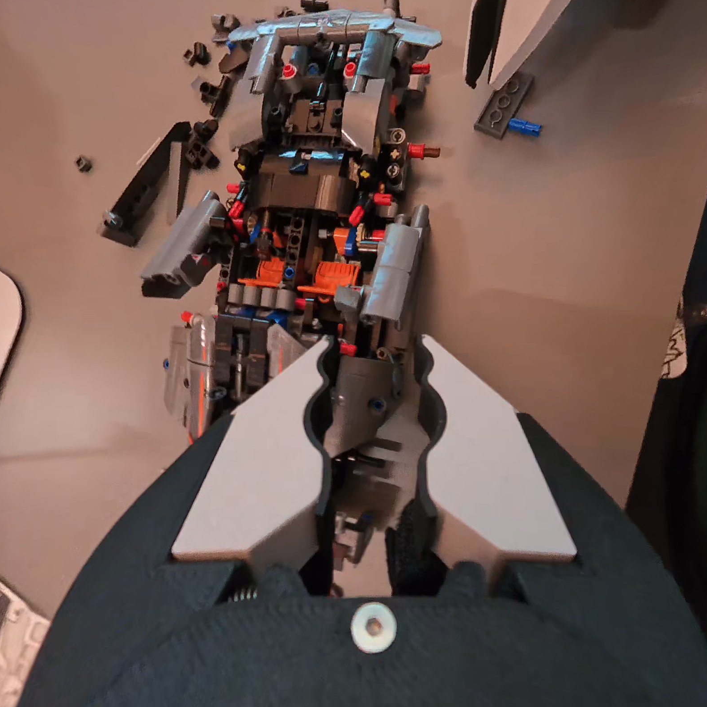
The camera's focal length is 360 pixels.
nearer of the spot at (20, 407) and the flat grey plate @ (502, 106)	the flat grey plate @ (502, 106)
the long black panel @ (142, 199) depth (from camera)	0.25 m
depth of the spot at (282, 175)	0.18 m
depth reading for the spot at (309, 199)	0.17 m
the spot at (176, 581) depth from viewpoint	0.06 m
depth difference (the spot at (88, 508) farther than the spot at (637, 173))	0.08 m
